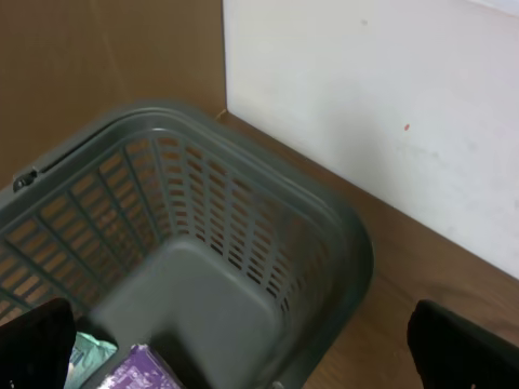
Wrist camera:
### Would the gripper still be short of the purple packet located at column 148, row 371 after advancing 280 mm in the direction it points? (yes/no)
no

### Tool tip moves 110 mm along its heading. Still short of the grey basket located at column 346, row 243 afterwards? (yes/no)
yes

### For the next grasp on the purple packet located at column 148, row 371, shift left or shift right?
left

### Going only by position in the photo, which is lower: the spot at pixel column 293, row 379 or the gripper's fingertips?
the spot at pixel column 293, row 379

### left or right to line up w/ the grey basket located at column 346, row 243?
right

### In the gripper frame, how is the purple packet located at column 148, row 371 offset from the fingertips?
left: 103 mm, down: 275 mm and forward: 192 mm

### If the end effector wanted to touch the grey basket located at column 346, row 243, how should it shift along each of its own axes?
right: 88 mm, down: 92 mm and forward: 173 mm

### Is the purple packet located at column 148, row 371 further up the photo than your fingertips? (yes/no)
no

